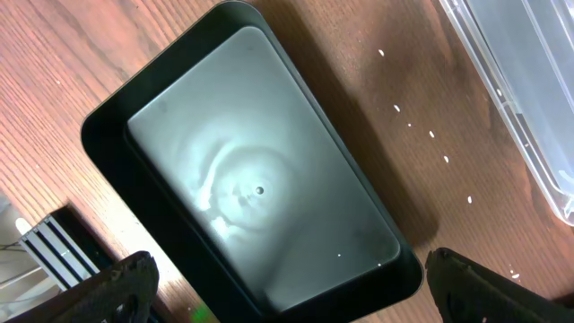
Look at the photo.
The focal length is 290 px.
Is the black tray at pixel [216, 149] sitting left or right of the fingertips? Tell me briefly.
I'm going with left.
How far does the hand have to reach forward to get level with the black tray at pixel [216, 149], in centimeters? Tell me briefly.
Something like 17.7 cm.
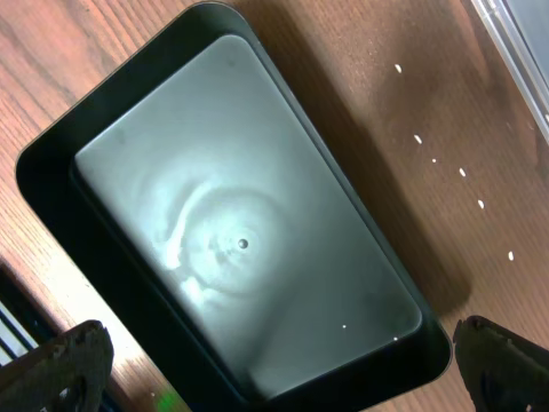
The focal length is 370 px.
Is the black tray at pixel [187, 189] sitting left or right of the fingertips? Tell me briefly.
I'm going with left.
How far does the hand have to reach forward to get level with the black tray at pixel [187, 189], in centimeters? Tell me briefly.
Something like 17.8 cm.
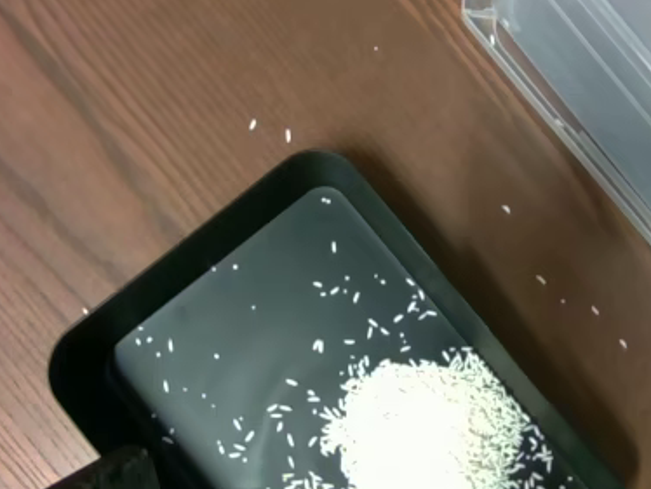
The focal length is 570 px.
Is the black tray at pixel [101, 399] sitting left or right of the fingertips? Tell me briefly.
I'm going with left.
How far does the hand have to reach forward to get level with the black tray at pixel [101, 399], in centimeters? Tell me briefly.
Something like 17.1 cm.
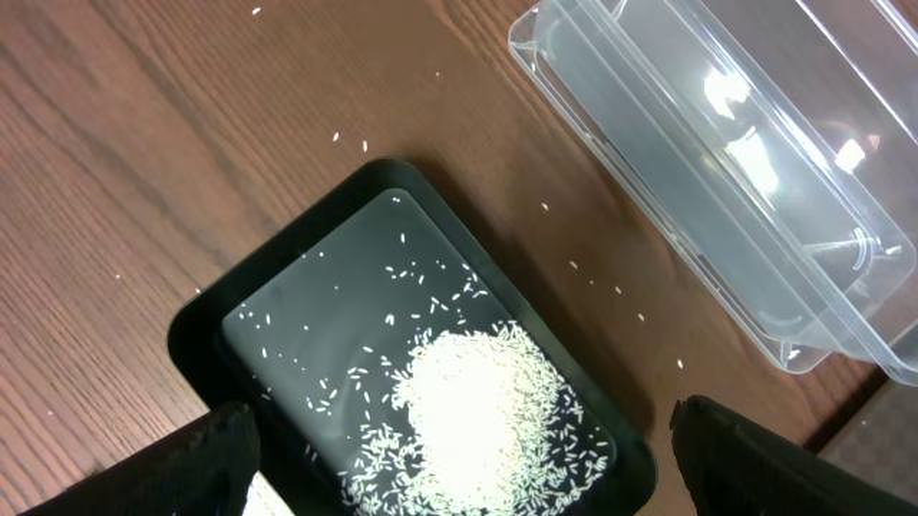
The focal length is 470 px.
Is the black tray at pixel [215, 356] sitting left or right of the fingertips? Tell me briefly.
I'm going with left.
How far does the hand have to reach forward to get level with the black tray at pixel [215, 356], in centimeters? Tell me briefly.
Something like 17.8 cm.
